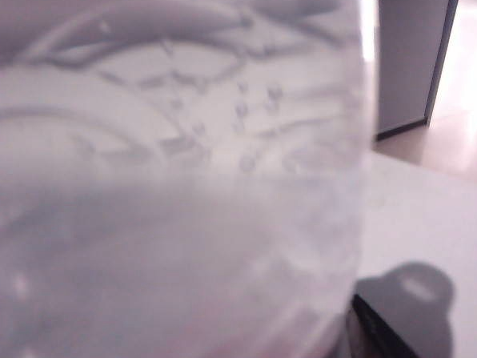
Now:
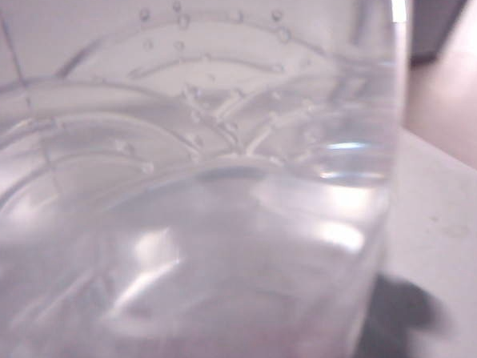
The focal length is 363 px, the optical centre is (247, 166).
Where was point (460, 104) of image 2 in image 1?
[458, 160]
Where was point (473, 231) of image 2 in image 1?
[393, 202]
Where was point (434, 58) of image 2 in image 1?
[425, 122]
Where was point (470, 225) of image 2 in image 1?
[391, 198]
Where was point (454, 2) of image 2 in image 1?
[430, 69]
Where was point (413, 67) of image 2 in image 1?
[406, 132]
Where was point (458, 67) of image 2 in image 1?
[451, 127]
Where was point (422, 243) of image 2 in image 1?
[342, 214]
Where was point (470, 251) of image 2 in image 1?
[389, 216]
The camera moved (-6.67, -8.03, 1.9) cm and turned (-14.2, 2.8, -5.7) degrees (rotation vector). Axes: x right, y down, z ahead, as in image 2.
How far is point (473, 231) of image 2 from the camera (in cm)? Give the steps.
Same point in image 1: (393, 202)
Lens distortion: small
Corrected for the turn = (393, 202) rotated by (14.2, -2.8, 5.7) degrees = (373, 125)
Parallax in y = 125 - 231 = -106 px
Pixels from centre = 125 - 166 = -41 px
Depth = (focal length · move down - pixels from centre · move ahead) / parallax = (363 · (-8.03) - (-41) · 1.9) / (-106) = (-2914.89 - (-77.9)) / (-106) = -2836.99 / (-106) = 26.8 cm
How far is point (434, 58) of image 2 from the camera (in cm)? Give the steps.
Same point in image 1: (425, 122)
Lens distortion: small
Corrected for the turn = (425, 122) rotated by (14.2, -2.8, 5.7) degrees = (421, 46)
Parallax in x = 421 - 434 = -13 px
Pixels from centre = 421 - 247 = 174 px
Depth = (focal length · move right - pixels from centre · move ahead) / parallax = (363 · (-6.67) - 174 · 1.9) / (-13) = (-2421.21 - 330.6) / (-13) = -2751.81 / (-13) = 211.7 cm
